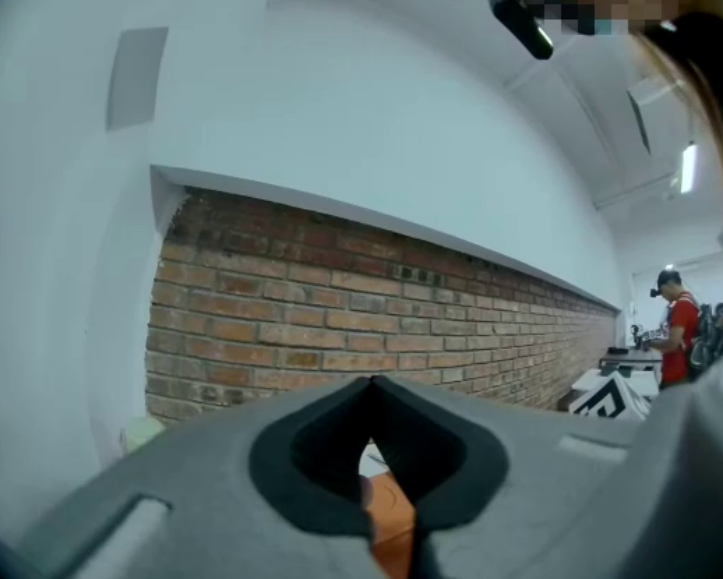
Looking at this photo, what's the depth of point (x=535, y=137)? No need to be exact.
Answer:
It's roughly 114 centimetres from the lens.
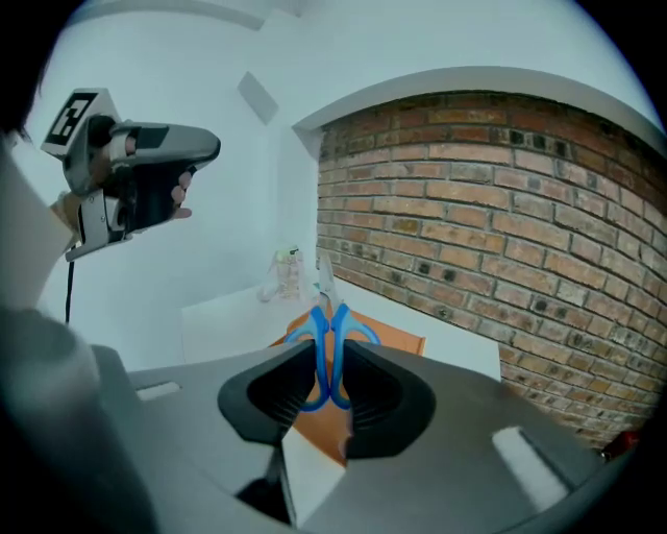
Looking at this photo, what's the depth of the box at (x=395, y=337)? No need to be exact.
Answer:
It's roughly 28 centimetres from the lens.
